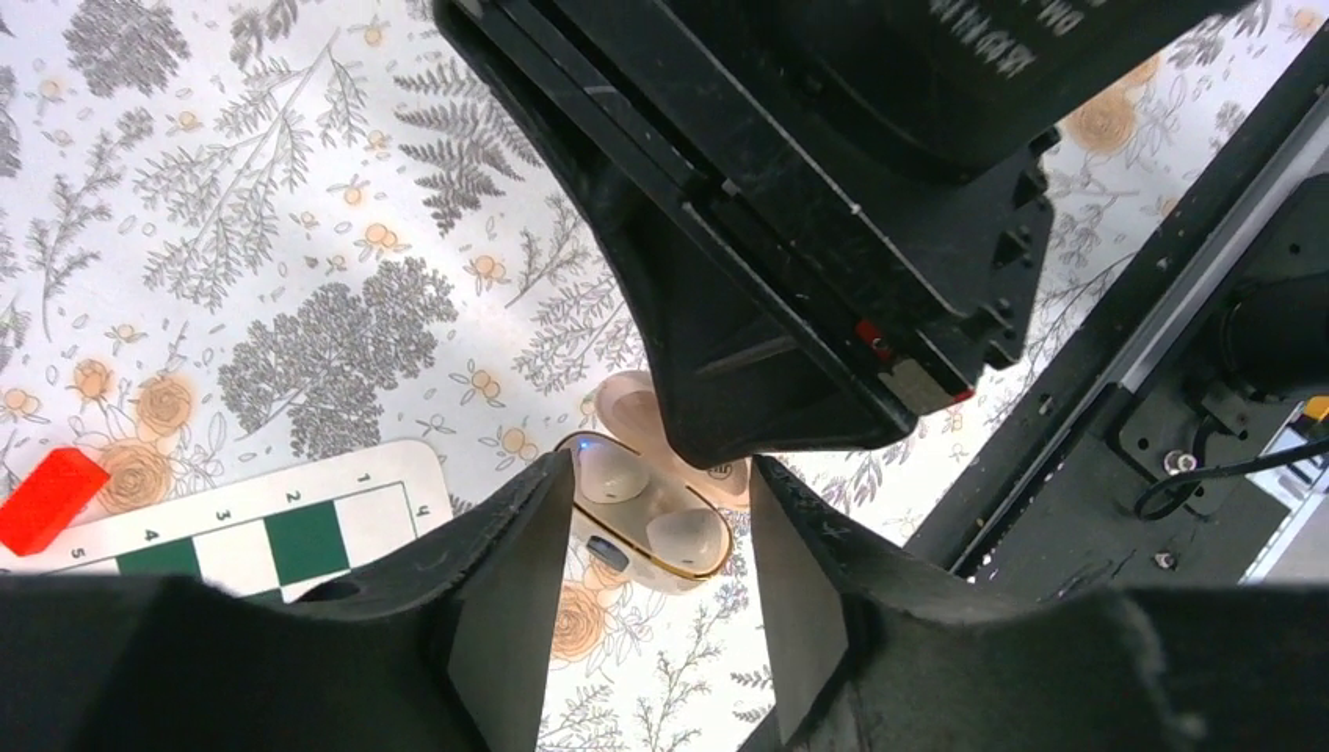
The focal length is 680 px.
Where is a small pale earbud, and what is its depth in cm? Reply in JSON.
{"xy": [616, 477], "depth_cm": 17.2}
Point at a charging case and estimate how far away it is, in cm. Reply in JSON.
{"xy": [671, 516], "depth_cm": 17.2}
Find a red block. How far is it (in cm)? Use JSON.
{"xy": [43, 505], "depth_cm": 33.1}
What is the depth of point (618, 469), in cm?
17.3
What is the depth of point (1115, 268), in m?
0.38
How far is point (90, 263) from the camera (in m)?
0.35
